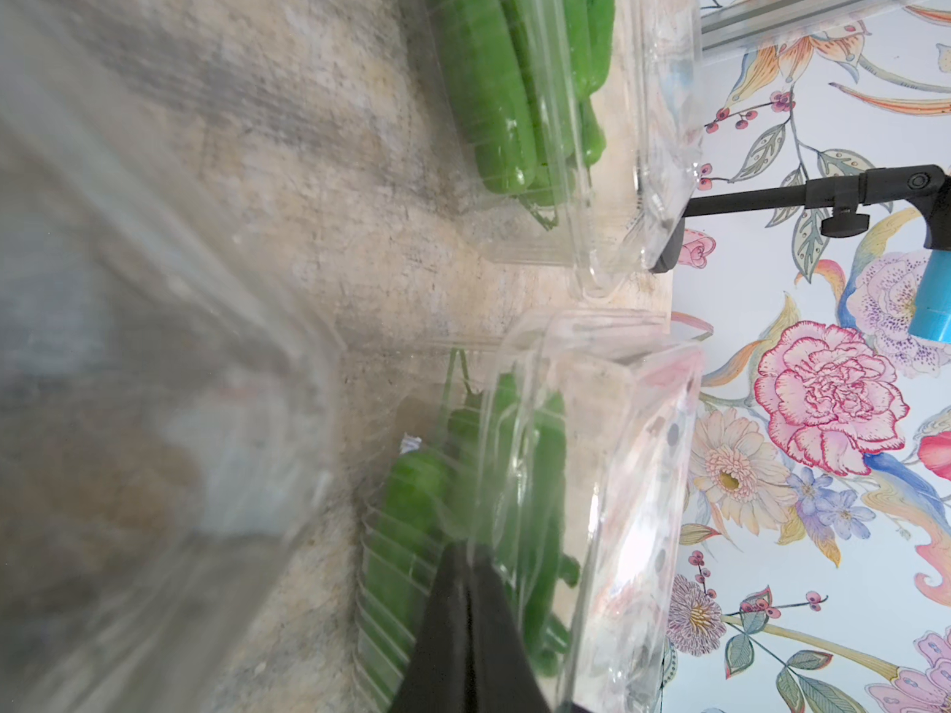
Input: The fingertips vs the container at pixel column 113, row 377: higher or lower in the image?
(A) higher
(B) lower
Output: (B)
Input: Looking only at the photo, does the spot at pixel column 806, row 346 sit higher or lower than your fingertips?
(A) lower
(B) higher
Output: (B)
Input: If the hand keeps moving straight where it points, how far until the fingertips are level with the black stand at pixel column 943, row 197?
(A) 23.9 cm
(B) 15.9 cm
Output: (A)
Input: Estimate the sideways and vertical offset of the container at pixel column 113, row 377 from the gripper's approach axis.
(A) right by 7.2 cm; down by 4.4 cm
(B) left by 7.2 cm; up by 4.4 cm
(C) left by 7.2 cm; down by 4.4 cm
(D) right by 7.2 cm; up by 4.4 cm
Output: (B)
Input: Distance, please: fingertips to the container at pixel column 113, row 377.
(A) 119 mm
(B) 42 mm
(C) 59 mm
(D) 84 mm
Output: (D)
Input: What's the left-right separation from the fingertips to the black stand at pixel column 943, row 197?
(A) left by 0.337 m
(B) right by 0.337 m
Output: (B)
